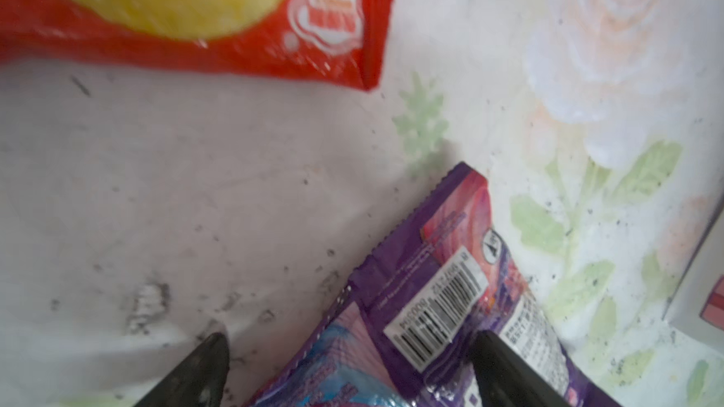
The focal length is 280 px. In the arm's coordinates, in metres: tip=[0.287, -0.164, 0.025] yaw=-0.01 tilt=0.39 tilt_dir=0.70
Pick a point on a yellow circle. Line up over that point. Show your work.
Yellow circle: pixel (182, 17)
Spot straight below the gripper: (351, 352)
Error right in the picture ~ -0.040 m
Error up in the picture ~ 0.092 m
Picture right, in the arm's axes = (cos(yaw), sin(yaw)) = (cos(-0.01), sin(-0.01)) = (1.000, -0.010)
Picture up, in the arm's axes = (-sin(yaw), cos(yaw)) = (0.010, 1.000)
Move = error right * picture right + error up * picture up = -0.040 * (1.000, -0.010) + 0.092 * (0.010, 1.000) = (-0.039, 0.092) m
Target = tip + move = (0.287, -0.164) + (-0.039, 0.092) = (0.248, -0.072) m
Length of the move = sqrt((-0.039)**2 + 0.092**2) = 0.100 m
Lined up before the move (within 0.02 m)? 0.100 >= 0.02, so no
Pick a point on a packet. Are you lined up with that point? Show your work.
Packet: pixel (439, 317)
Spot straight below the gripper: (351, 352)
Error right in the picture ~ 0.026 m
Error up in the picture ~ 0.014 m
Picture right, in the arm's axes = (cos(yaw), sin(yaw)) = (cos(-0.01), sin(-0.01)) = (1.000, -0.010)
Picture up, in the arm's axes = (-sin(yaw), cos(yaw)) = (0.010, 1.000)
Move = error right * picture right + error up * picture up = 0.026 * (1.000, -0.010) + 0.014 * (0.010, 1.000) = (0.026, 0.014) m
Target = tip + move = (0.287, -0.164) + (0.026, 0.014) = (0.313, -0.150) m
Length of the move = sqrt(0.026**2 + 0.014**2) = 0.030 m
Lined up (within 0.02 m)? 0.030 >= 0.02, so no
